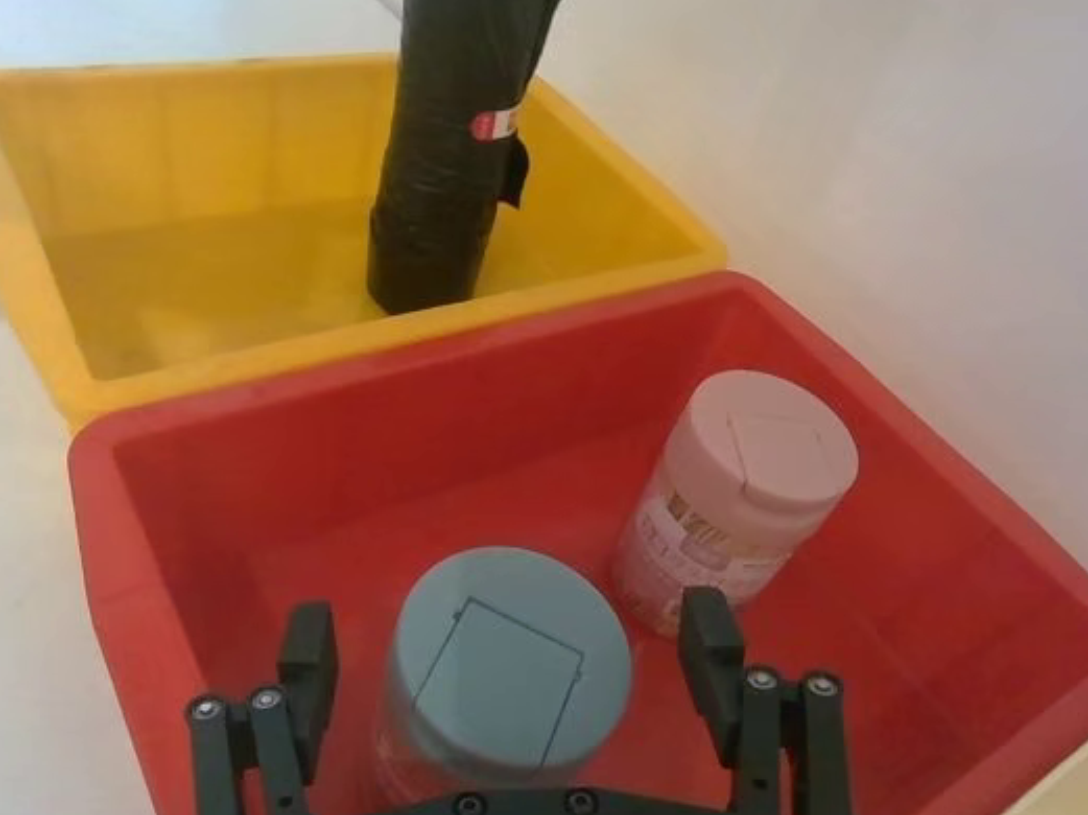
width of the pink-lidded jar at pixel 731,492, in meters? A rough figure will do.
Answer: 0.05 meters.
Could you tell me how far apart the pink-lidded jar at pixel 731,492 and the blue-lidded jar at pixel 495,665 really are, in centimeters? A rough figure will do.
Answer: 9 centimeters.
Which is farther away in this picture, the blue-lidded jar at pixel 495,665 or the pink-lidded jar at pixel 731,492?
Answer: The pink-lidded jar.
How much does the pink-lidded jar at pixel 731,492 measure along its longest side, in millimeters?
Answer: 85 millimeters.
